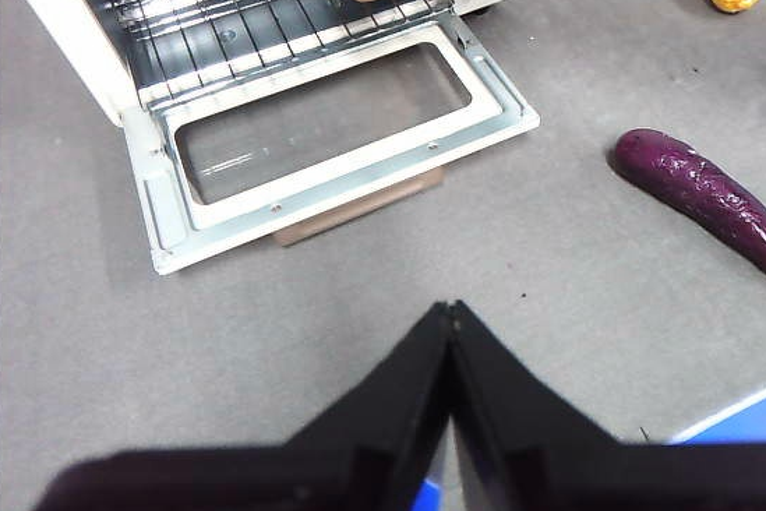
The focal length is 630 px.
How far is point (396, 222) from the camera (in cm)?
48.7
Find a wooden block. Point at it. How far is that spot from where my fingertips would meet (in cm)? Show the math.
Where the fingertips would meet: pixel (453, 345), depth ≈ 12.3 cm
Wooden block: pixel (352, 210), depth ≈ 49.1 cm
Forward = object depth − fingertip depth = 49.1 − 12.3 = 36.8 cm
Right of the fingertips ≈ -7.6 cm
Down from the fingertips ≈ -1.7 cm
Distance = √(forward² + right² + down²) = √(36.8² + (-7.6)² + (-1.7)²) = 37.6 cm
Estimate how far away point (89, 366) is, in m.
0.429
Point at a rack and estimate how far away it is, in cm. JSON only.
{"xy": [212, 17], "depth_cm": 56.3}
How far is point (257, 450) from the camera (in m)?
0.057
